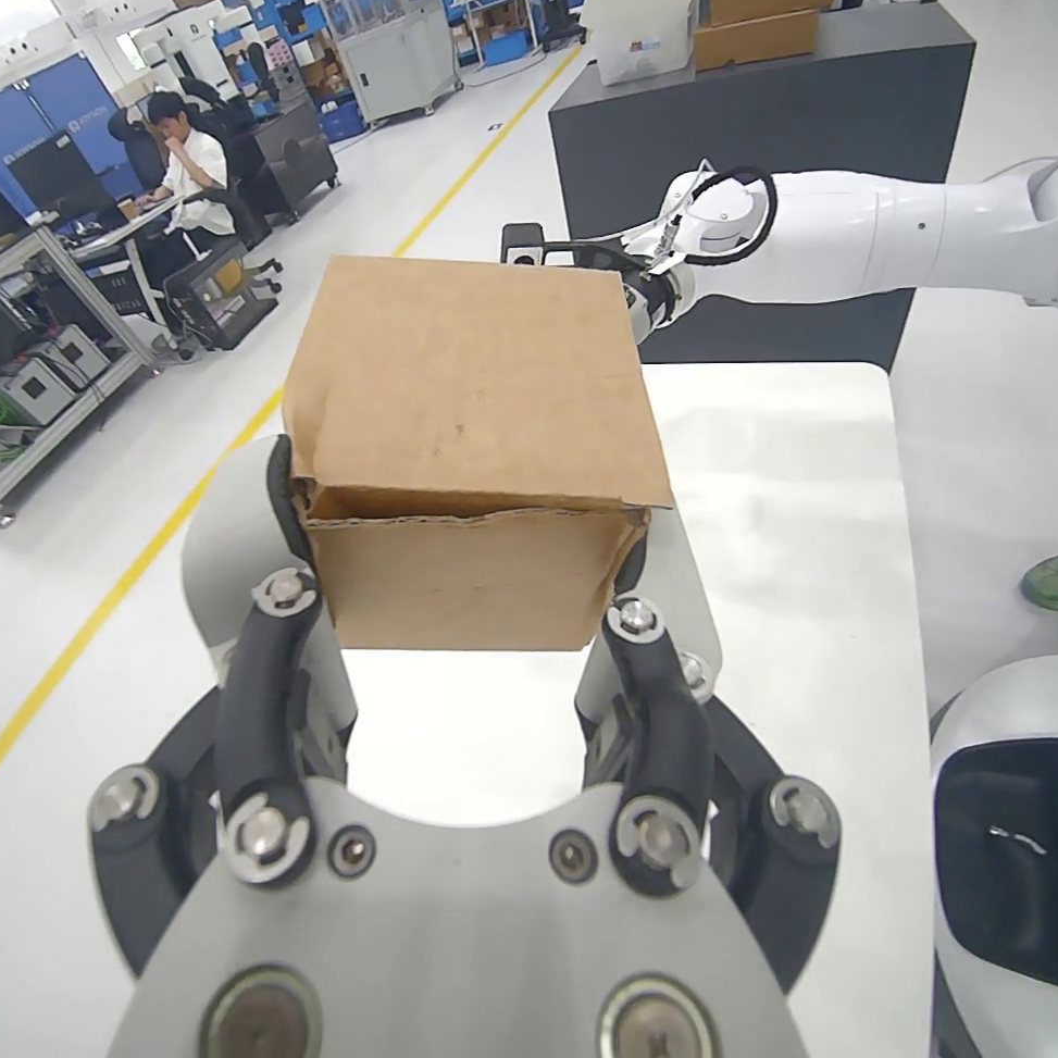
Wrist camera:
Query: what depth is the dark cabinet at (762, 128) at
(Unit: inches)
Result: 37.0 in.
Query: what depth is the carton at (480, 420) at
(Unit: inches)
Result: 4.1 in.
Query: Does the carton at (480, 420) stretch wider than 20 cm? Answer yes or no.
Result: No.
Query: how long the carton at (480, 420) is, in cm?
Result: 10.0 cm.
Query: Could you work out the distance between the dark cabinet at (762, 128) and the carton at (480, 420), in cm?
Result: 121.3 cm.
